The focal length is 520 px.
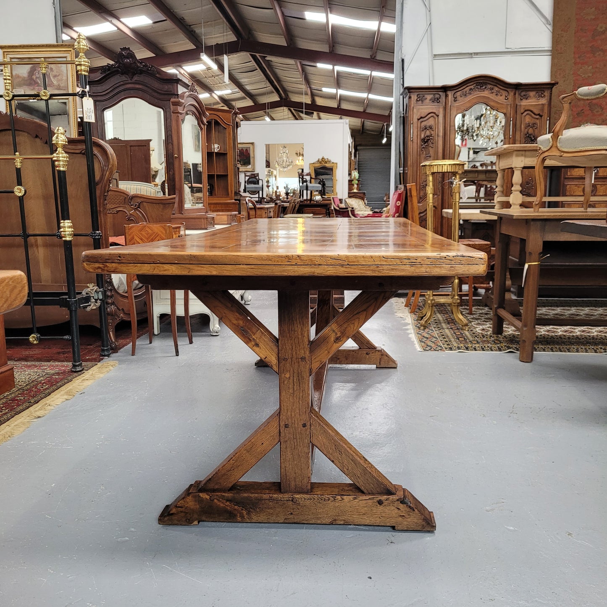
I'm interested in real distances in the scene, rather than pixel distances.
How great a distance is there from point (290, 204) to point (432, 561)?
440 inches

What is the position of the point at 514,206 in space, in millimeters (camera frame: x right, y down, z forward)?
(1518, -694, 3752)

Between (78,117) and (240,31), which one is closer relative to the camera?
(78,117)

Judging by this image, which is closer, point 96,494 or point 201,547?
point 201,547

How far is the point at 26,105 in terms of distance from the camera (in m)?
4.57

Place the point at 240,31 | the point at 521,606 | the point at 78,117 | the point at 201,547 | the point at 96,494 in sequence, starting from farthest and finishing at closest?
the point at 240,31 > the point at 78,117 > the point at 96,494 > the point at 201,547 > the point at 521,606

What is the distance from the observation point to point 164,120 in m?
4.99

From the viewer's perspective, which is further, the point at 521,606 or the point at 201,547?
the point at 201,547

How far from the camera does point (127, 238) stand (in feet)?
11.3

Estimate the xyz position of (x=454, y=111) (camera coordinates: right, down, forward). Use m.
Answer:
(1.87, -2.37, 6.46)

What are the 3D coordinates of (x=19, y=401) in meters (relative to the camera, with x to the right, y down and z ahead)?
(-1.44, 0.50, 2.65)

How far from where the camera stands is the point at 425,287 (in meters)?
1.43

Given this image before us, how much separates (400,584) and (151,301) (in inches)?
114

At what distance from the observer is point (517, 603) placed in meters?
1.28

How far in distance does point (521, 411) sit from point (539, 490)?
0.74 m

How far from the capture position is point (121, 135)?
519cm

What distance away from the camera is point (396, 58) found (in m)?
7.27

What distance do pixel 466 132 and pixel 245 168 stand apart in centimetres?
1124

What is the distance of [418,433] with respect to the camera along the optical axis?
226 centimetres

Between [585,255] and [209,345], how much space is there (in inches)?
116

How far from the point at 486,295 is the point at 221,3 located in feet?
26.8

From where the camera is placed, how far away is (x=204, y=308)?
13.6ft

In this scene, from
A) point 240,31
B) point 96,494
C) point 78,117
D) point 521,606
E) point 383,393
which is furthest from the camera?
point 240,31
